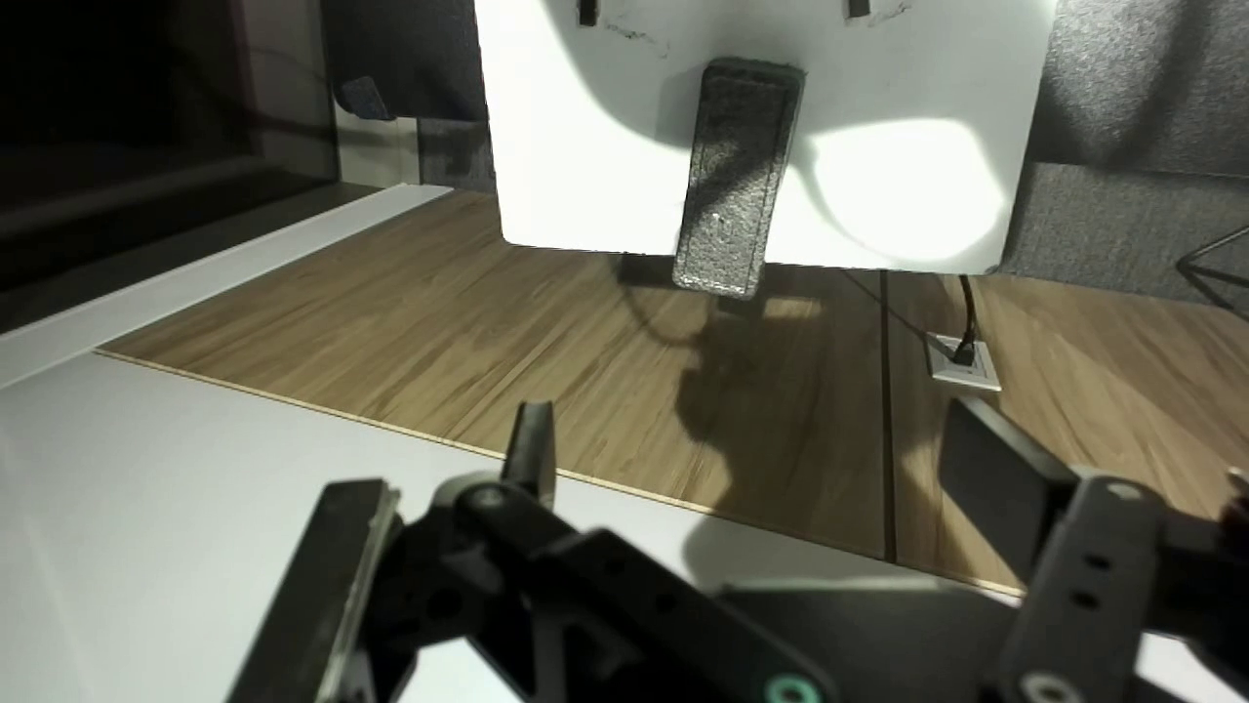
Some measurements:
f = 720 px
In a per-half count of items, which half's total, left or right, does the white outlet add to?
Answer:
right
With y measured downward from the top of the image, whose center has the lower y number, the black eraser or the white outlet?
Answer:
the black eraser
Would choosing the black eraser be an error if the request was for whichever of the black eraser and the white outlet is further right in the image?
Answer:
yes
